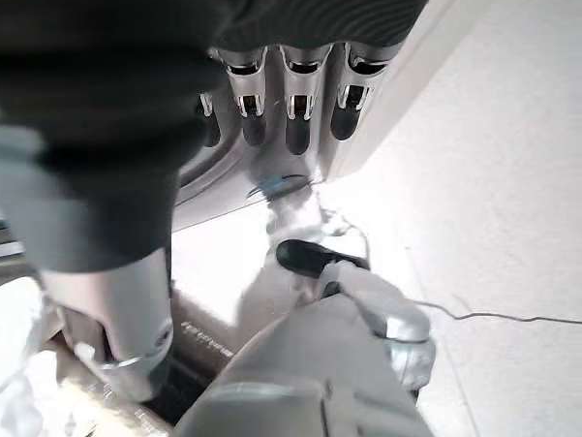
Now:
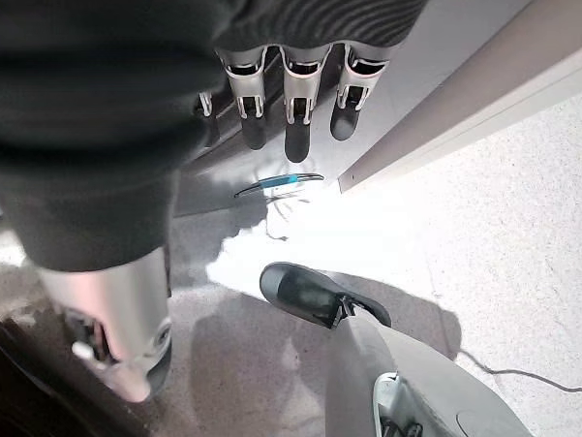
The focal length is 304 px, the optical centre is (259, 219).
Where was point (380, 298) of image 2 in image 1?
[363, 257]
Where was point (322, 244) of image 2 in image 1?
[312, 222]
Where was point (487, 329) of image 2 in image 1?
[452, 270]
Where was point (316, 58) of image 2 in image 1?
on the gripper
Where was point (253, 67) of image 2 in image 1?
on the gripper
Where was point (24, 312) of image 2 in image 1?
hidden
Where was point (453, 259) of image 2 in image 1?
[417, 218]
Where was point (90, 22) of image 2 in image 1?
on the gripper
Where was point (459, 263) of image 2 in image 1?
[422, 220]
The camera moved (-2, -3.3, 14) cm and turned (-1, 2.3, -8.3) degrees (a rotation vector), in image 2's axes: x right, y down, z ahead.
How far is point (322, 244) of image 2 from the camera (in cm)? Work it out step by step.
Match in image 1: (312, 222)
Lens distortion: small
Corrected for the turn = (312, 222) rotated by (1, -2.3, 8.3) degrees = (299, 223)
Shift in x = 299 - 322 = -23 px
Pixels from centre = 299 - 259 = 40 px
Depth = (focal length * move right - pixels from centre * move ahead) / shift = (304 * (-2) - 40 * 14) / (-23) = (-608 - 560) / (-23) = -1168 / (-23) = 50.8 cm
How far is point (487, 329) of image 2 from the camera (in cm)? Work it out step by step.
Match in image 1: (452, 270)
Lens distortion: small
Corrected for the turn = (452, 270) rotated by (1, -2.3, 8.3) degrees = (426, 289)
Shift in x = 426 - 487 = -61 px
Pixels from centre = 426 - 259 = 167 px
Depth = (focal length * move right - pixels from centre * move ahead) / shift = (304 * (-2) - 167 * 14) / (-61) = (-608 - 2338) / (-61) = -2946 / (-61) = 48.3 cm
